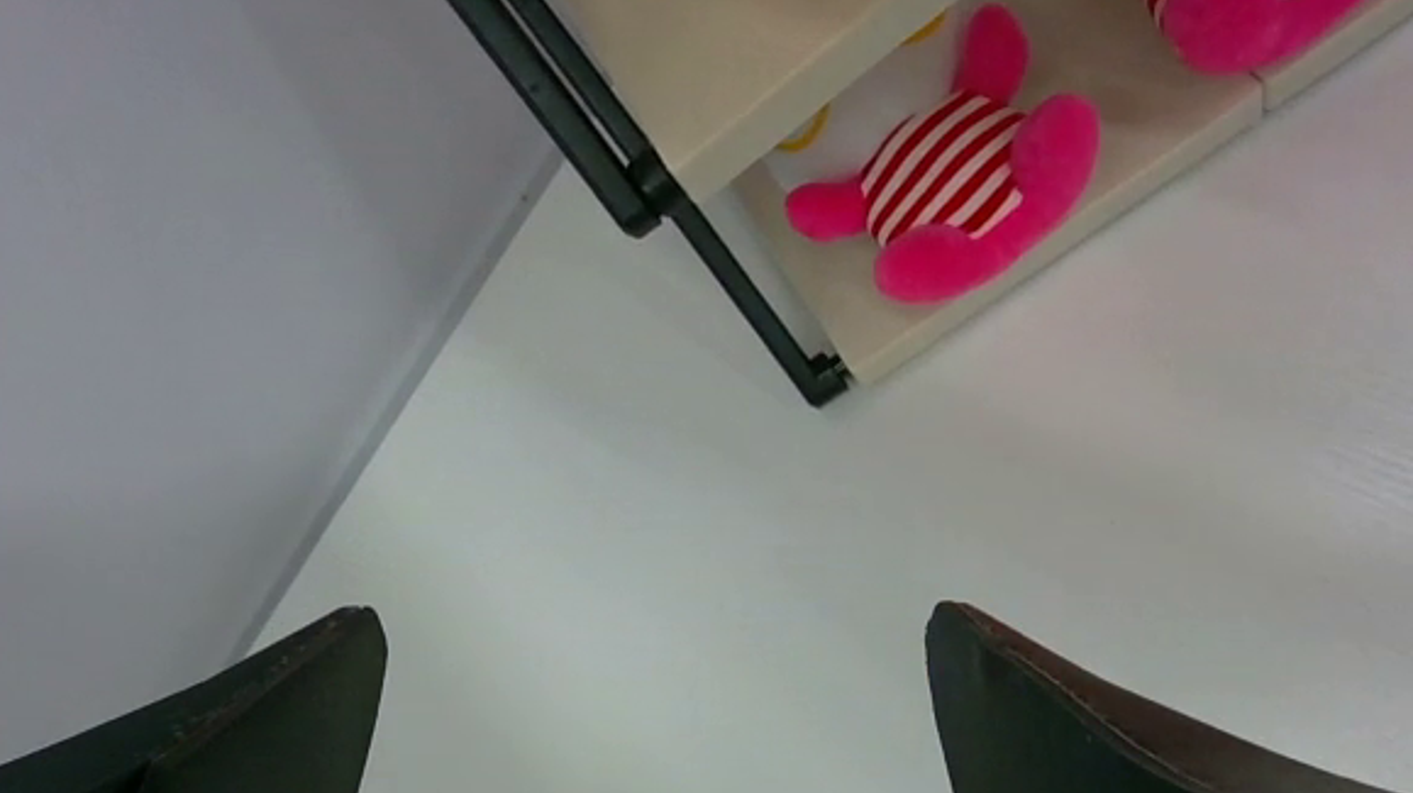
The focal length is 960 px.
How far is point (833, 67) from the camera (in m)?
0.318
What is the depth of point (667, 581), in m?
0.562
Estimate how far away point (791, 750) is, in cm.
50.2
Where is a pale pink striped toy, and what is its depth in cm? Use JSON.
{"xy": [970, 176], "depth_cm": 43.1}
